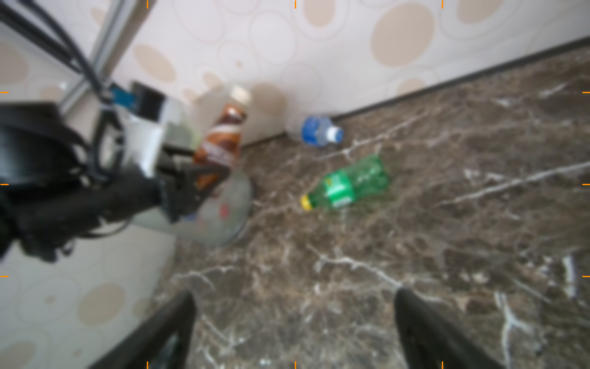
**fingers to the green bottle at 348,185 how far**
27.3 centimeters

